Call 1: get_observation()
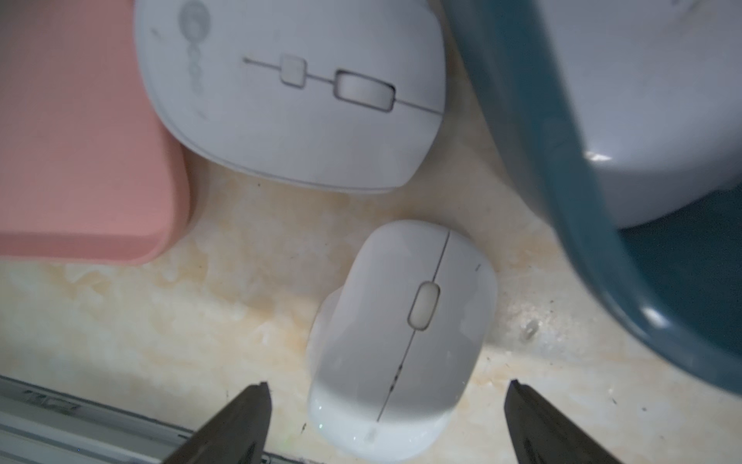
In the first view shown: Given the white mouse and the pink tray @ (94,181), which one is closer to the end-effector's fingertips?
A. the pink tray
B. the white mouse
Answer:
B.
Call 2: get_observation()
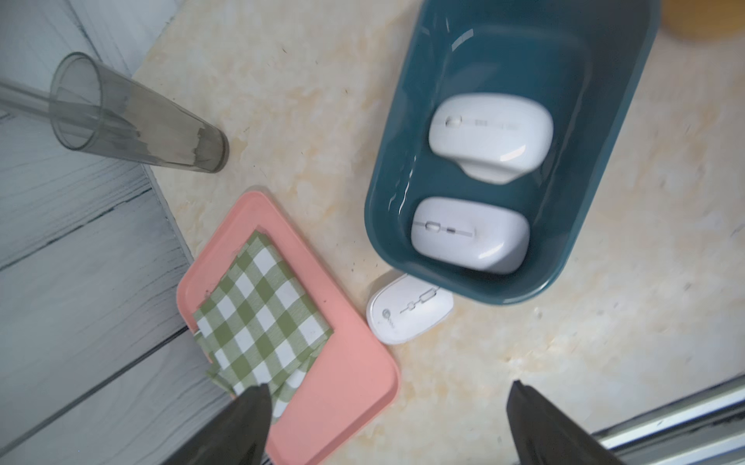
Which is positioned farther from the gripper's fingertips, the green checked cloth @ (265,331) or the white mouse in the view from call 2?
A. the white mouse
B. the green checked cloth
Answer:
B.
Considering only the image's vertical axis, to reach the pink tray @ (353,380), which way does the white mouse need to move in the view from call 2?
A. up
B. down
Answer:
B.
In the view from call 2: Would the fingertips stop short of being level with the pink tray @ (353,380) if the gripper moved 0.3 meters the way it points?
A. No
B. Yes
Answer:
A.
